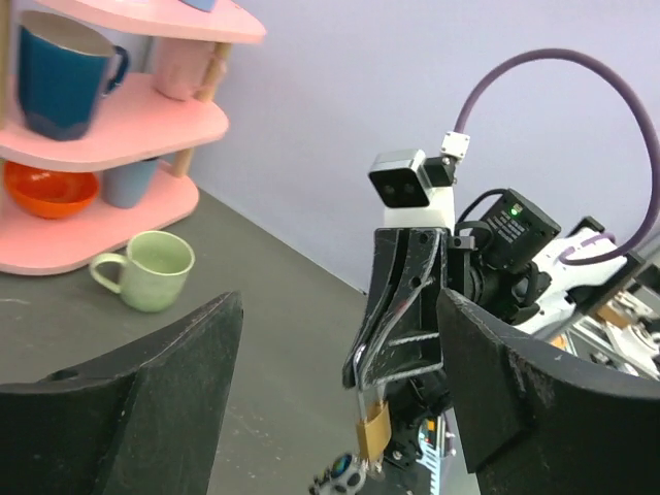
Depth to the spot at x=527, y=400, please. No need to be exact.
Roughly 3 inches.
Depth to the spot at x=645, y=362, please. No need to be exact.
Roughly 50 inches.
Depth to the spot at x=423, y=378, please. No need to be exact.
Roughly 23 inches.
